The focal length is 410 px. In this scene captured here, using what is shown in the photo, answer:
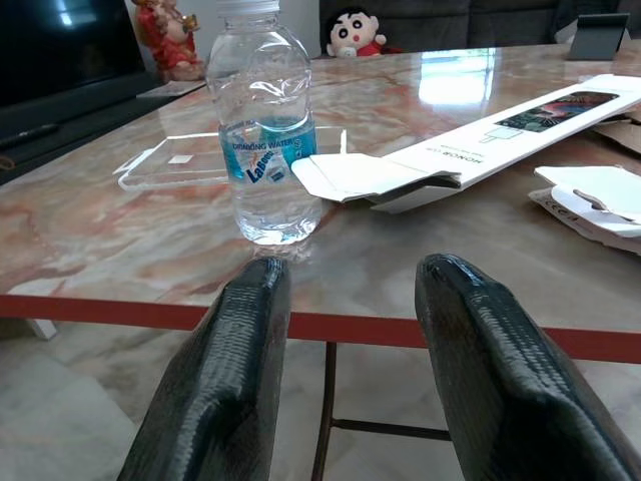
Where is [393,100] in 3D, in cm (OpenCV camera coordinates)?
(9.7, -20.1, 56.4)

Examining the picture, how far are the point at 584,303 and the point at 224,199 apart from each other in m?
0.26

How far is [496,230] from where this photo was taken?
0.821ft

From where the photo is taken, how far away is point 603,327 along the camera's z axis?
0.18 metres

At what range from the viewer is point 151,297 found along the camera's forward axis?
23.4 centimetres

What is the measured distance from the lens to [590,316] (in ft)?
0.60

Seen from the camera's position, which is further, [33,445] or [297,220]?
[33,445]

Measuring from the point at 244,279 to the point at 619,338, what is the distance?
175 millimetres

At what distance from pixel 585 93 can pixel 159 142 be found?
46.5 cm

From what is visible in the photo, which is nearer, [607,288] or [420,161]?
[607,288]

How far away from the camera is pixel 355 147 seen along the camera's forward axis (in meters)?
0.41

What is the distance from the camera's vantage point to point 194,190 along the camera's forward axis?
35.8cm

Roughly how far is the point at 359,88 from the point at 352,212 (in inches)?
17.10

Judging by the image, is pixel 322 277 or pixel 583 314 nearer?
pixel 583 314

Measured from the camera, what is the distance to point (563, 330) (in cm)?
17.8

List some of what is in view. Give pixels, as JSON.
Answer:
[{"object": "clear plastic water bottle", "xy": [262, 130]}]

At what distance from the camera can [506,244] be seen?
236 mm

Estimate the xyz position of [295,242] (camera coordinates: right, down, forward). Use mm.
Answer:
(-19, -1, 268)
